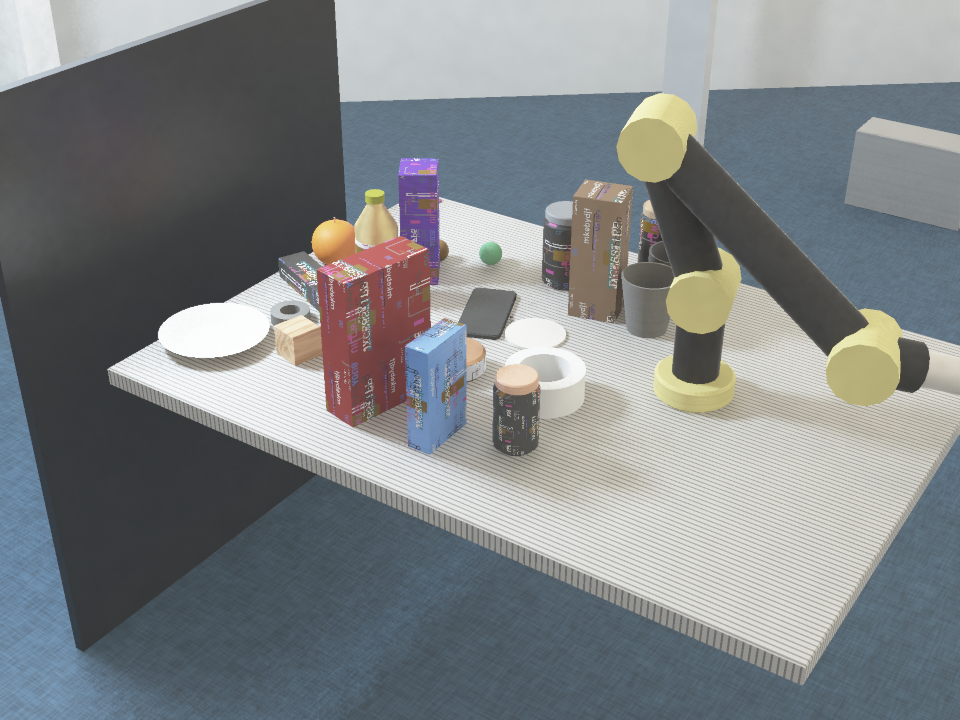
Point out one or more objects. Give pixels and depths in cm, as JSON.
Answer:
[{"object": "phone", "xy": [487, 312], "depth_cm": 204.8}, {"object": "box", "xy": [371, 326], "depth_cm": 173.1}]

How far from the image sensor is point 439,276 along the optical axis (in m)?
2.17

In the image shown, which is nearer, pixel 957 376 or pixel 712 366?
pixel 957 376

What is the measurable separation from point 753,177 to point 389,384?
270.3 cm

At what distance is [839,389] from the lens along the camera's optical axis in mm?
1608

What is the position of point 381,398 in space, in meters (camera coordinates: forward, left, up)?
(1.801, 0.138, -0.054)

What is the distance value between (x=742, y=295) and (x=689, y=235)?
439 mm

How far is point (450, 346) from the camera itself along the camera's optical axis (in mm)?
1690

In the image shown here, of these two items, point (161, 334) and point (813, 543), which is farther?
point (161, 334)

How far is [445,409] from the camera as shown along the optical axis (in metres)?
1.73

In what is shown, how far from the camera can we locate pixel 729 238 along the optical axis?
164.3 cm

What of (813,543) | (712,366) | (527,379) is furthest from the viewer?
(712,366)

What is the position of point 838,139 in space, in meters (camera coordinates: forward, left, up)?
(4.510, -1.257, 0.773)

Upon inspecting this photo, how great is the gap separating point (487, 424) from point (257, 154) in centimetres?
83.5

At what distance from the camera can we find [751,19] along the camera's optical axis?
15.791ft

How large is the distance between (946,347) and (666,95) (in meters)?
0.64

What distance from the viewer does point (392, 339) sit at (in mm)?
1770

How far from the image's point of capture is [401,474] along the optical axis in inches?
66.60
